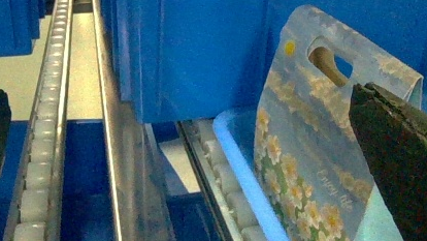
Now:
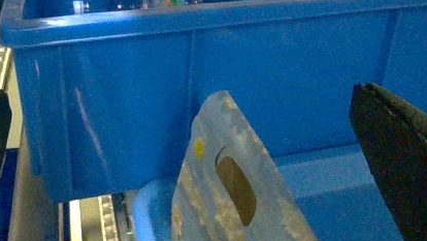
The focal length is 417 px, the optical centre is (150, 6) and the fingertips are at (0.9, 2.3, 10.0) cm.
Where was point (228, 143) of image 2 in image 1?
[319, 35]
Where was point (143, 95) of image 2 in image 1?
[228, 23]
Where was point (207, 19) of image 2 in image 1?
out of view
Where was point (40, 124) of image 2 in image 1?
[140, 42]
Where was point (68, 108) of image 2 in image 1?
[164, 27]
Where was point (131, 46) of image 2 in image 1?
out of view
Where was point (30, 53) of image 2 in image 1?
out of view
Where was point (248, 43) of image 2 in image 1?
out of view
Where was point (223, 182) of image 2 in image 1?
[315, 65]
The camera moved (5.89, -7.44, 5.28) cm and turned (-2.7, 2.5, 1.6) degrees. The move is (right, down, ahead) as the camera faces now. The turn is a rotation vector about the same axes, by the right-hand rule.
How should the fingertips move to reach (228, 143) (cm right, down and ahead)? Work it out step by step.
In image 1: (319, 35)
Lens distortion: small
With the camera's turn undone = (319, 35) rotated by (2.7, -2.5, -1.6) degrees = (298, 11)
Shift in y = 11 − 143 = -132 px
Pixels from centre = 11 − 6 = 5 px
Depth = (focal length × move down − pixels from centre × move ahead) / shift = (417 × (-7.44) − 5 × 5.28) / (-132) = (-3102.48 − 26.4) / (-132) = -3128.88 / (-132) = 23.7 cm
Right of the camera = (x − centre x) × depth / focal length = (228 − 150) × 23.7 / 417 = 4.4 cm
Down from the camera = (y − centre y) × depth / focal length = (143 − 6) × 23.7 / 417 = 7.8 cm
From the fingertips = (right, down, depth) − fingertips = (4.4, 7.8, 23.7) − (0.9, 2.3, 10.0) = (3.5, 5.5, 13.7) cm
If I closed now, would that point be between the fingertips? no
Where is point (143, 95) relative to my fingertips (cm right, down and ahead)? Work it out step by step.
In image 1: (228, 23)
Lens distortion: small
With the camera's turn undone = (228, 23) rotated by (2.7, -2.5, -1.6) degrees = (209, 1)
Shift in y = 1 − 95 = -94 px
Pixels from centre = 1 − 6 = -5 px
Depth = (focal length × move down − pixels from centre × move ahead) / shift = (417 × (-7.44) − (-5) × 5.28) / (-94) = (-3102.48 − (-26.4)) / (-94) = -3076.08 / (-94) = 32.7 cm
Right of the camera = (x − centre x) × depth / focal length = (143 − 150) × 32.7 / 417 = -0.5 cm
Down from the camera = (y − centre y) × depth / focal length = (95 − 6) × 32.7 / 417 = 7.0 cm
From the fingertips = (right, down, depth) − fingertips = (-0.5, 7.0, 32.7) − (0.9, 2.3, 10.0) = (-1.4, 4.7, 22.7) cm
If I closed now, would that point be between the fingertips? no
